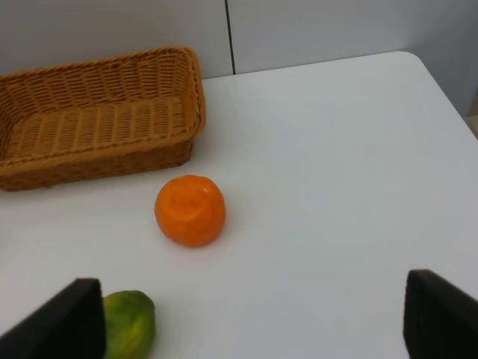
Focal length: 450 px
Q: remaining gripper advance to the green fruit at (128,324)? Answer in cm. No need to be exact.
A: 19 centimeters
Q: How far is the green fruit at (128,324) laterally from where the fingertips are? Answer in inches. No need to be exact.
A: 4 inches to the left
